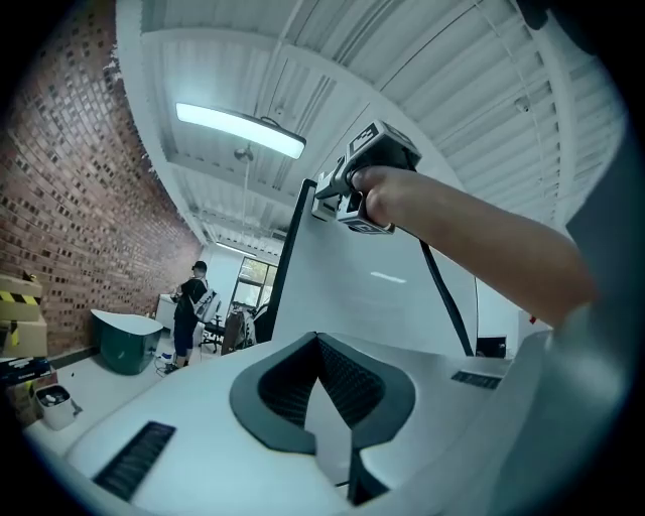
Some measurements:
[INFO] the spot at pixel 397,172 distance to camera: 5.9 inches.
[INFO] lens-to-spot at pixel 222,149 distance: 61.3 inches.
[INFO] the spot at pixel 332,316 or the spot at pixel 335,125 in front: The spot at pixel 332,316.
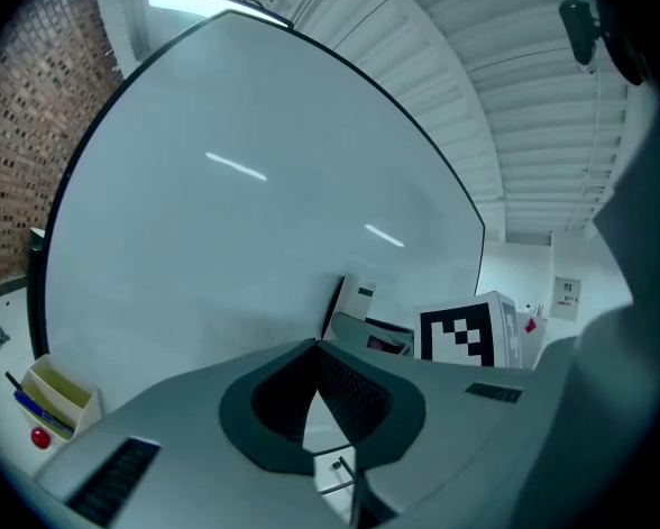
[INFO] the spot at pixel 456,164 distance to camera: 63.0 inches.
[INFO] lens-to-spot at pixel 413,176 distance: 13.8 inches.
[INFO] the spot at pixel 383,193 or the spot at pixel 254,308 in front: The spot at pixel 254,308.
